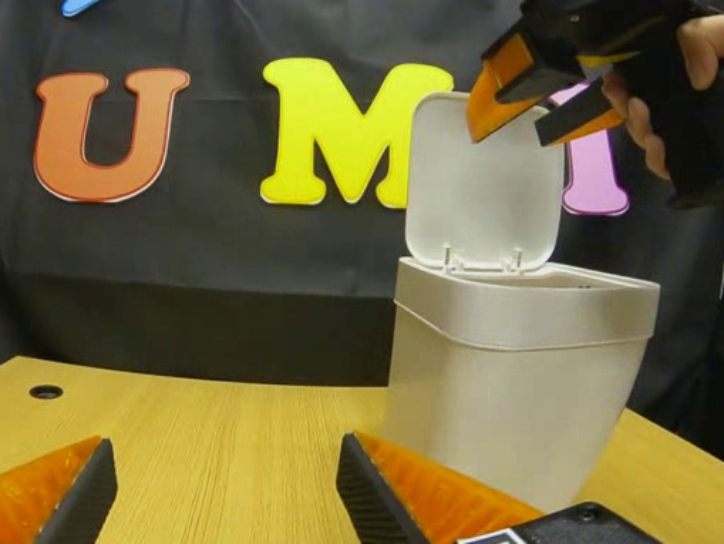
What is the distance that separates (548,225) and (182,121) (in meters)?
0.592

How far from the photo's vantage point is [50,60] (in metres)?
0.597

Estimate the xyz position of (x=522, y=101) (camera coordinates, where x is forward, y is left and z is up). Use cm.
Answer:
(25.3, -10.6, 11.4)

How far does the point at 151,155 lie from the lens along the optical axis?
2.204 ft

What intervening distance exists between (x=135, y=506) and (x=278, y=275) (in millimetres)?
465

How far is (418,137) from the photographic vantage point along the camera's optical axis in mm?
424

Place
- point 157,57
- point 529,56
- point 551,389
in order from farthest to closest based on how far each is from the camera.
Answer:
point 157,57 > point 551,389 > point 529,56

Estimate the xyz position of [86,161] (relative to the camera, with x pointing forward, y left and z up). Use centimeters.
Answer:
(63.5, 45.0, 21.3)

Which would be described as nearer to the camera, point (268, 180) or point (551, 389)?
point (551, 389)

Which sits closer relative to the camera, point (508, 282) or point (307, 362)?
point (508, 282)

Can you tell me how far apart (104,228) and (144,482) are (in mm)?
485

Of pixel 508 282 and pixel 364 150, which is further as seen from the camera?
pixel 364 150

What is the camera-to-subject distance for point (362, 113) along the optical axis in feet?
2.389

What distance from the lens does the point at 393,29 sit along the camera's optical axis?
73.5cm

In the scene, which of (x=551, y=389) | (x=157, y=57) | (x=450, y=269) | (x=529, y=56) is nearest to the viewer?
(x=529, y=56)

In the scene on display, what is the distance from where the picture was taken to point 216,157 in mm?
698

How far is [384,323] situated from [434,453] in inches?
17.43

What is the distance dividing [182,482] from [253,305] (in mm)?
376

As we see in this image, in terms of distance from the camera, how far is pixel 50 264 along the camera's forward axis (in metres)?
0.620

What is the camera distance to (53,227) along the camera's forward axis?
2.036ft

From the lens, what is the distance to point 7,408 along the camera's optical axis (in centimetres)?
43.3

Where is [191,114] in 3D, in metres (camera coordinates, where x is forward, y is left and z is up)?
(0.688, 0.276, 0.306)

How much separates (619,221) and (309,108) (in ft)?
2.120
